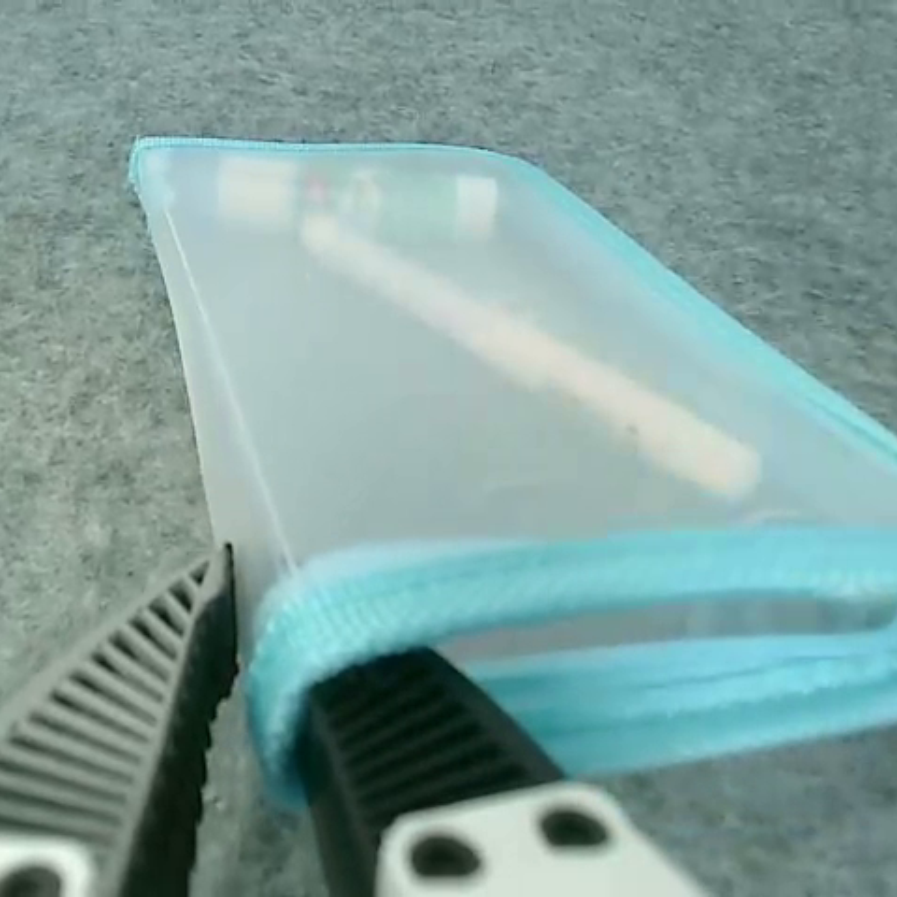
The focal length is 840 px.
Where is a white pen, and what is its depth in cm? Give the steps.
Location: (526, 357)
Edge pixels: (304, 222), (756, 486)
Span in pixels = √((756 - 304)² + (486 - 222)²) = 523 px
Physical span ≈ 13.9 cm
Distance from the camera = focal length × physical span / span in pixels = 840 × 13.9 / 523 = 22.3 cm
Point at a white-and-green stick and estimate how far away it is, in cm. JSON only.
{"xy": [357, 193], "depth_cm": 25.4}
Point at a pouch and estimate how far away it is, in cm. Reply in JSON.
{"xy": [488, 430], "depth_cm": 20.4}
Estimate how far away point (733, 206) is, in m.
0.260
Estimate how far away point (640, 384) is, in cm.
21.4
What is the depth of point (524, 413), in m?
0.208
